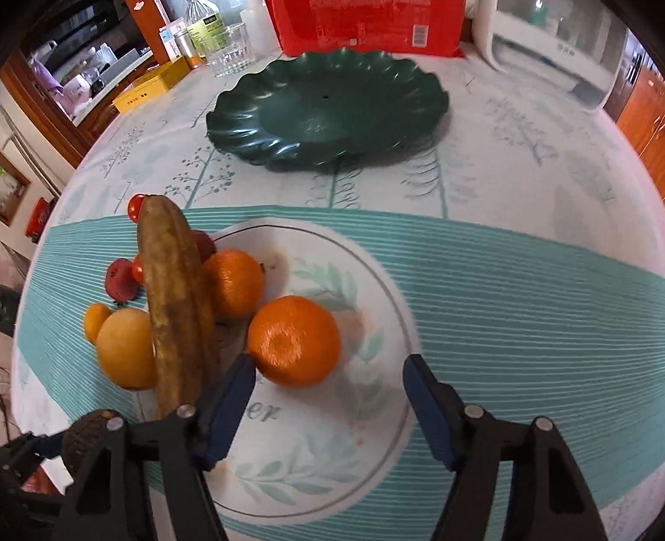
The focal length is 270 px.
- farther item, the spot at (x=366, y=100) vs the spot at (x=163, y=389): spot at (x=366, y=100)
- distance the spot at (x=308, y=188) to the spot at (x=366, y=100) (centimeters): 13
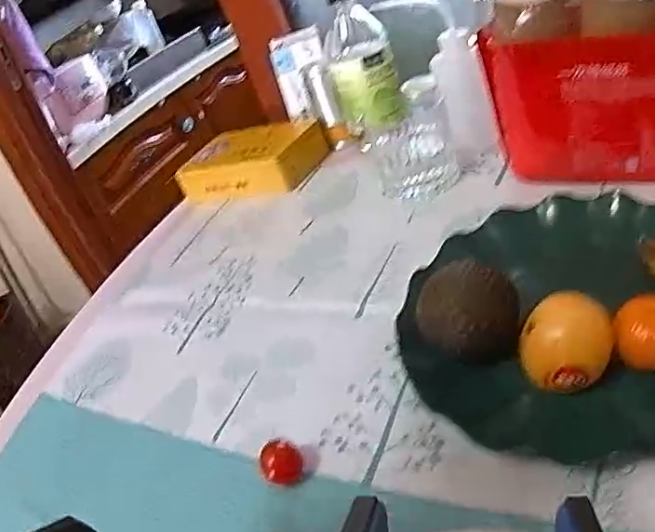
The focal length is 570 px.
- farther item, the spot at (x=463, y=288) vs the spot at (x=481, y=38): spot at (x=481, y=38)
- distance the spot at (x=55, y=72) to the spot at (x=481, y=38) (centimeters): 135
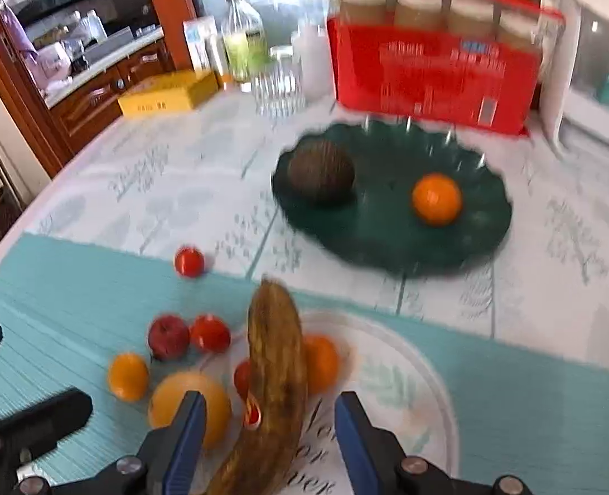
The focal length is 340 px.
- farther item, the spot at (x=243, y=48) vs the spot at (x=304, y=165): spot at (x=243, y=48)
- distance the spot at (x=492, y=159) to the spot at (x=160, y=306) (centimeters): 42
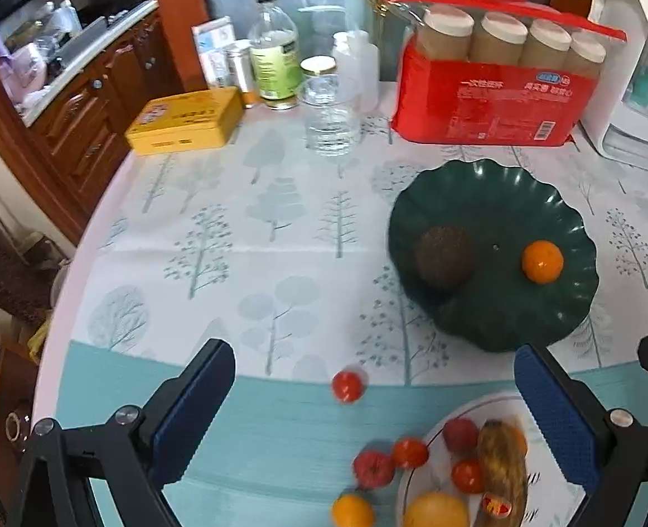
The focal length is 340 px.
- farther item, the spot at (x=92, y=144) vs the spot at (x=480, y=130): spot at (x=92, y=144)
- distance the spot at (x=141, y=386) to the spot at (x=378, y=205) (centimeters): 34
